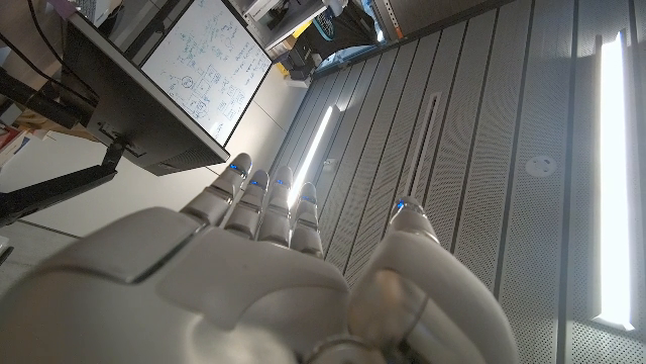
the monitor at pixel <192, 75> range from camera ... 1.84m
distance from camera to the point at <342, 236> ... 1.64m
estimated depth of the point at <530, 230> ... 1.03m
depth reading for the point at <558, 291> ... 0.90m
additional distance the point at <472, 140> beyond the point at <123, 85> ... 0.88m
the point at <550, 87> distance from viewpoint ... 1.25m
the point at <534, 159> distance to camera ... 1.15m
